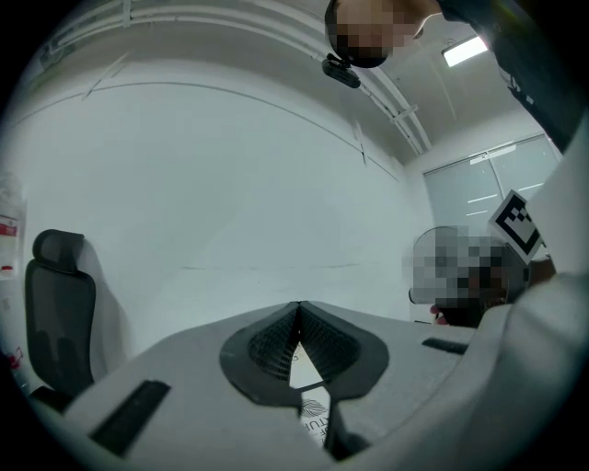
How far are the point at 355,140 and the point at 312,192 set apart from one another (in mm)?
971

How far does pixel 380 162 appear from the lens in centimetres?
140.4

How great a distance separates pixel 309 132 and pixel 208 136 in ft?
2.280

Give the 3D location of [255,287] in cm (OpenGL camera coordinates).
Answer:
(-17.5, -24.5, -59.9)

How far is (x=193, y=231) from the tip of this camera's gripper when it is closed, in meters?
0.583

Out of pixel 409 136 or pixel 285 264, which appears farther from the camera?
pixel 409 136

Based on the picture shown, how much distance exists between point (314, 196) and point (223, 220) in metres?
0.530

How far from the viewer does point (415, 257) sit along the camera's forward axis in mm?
1369

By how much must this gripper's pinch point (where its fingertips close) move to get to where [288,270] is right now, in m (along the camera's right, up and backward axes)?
(-0.035, -0.134, -0.577)

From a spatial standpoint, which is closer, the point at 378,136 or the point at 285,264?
the point at 285,264

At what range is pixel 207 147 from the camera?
21.93 inches

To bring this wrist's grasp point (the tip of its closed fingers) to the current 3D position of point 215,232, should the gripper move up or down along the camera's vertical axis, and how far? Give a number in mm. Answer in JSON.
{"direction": "up", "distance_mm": 59}

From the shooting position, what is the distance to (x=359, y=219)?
101.1 centimetres

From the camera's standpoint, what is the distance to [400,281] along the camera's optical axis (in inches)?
49.67

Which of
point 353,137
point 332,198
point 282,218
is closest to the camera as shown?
point 282,218

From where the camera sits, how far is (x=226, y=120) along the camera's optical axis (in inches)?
24.14

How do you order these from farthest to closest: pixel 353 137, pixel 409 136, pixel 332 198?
1. pixel 409 136
2. pixel 353 137
3. pixel 332 198

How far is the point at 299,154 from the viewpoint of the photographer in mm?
819

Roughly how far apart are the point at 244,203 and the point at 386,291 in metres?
1.367

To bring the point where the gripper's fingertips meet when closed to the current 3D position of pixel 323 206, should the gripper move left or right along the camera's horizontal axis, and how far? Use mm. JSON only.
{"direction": "right", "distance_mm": 176}

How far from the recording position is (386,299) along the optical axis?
108.1cm

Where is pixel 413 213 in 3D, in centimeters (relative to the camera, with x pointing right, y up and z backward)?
(178.1, 29.4, -170.1)

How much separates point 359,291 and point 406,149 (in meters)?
2.498

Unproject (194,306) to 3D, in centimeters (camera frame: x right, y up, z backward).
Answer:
(-40.7, -30.1, -46.5)

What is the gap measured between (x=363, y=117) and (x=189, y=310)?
8.679 ft

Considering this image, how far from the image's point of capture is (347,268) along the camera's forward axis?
2.900ft
